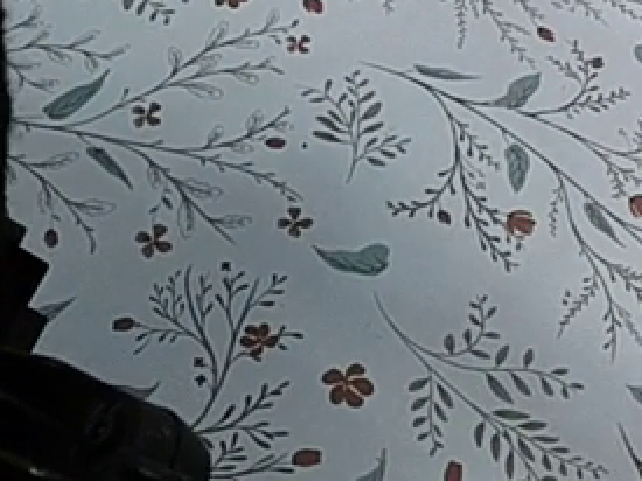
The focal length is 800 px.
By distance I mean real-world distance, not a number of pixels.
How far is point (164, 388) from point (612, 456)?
0.16 m

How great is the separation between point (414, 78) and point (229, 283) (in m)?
0.12

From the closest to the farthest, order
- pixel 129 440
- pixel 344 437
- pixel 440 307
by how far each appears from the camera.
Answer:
pixel 129 440 < pixel 344 437 < pixel 440 307

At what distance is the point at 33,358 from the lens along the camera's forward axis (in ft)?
0.26

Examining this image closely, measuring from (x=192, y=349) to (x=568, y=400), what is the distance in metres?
0.14

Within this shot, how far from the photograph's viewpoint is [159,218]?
30.8cm

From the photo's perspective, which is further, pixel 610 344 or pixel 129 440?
pixel 610 344

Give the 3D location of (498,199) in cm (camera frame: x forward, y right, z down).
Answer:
(31.2, 7.1, -1.6)

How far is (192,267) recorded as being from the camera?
11.69 inches

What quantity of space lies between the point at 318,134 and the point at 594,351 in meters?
0.14

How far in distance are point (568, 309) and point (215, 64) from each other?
183mm

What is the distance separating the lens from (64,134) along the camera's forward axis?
329 mm

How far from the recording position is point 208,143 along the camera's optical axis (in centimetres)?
32.5

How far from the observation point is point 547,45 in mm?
352

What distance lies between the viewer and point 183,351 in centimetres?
28.1

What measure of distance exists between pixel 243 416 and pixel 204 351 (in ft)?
0.09

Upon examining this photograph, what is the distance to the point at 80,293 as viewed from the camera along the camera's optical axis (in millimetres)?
291

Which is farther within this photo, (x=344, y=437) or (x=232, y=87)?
(x=232, y=87)

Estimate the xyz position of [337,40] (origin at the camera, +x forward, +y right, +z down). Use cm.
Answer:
(35.4, 0.8, -9.0)

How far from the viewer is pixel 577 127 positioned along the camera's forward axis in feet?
1.08

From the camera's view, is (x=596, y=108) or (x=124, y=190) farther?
(x=596, y=108)

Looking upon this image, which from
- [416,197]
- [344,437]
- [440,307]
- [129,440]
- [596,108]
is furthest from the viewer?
[596,108]

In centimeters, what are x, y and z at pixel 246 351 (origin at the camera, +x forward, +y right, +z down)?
(28.1, -2.6, 3.9)
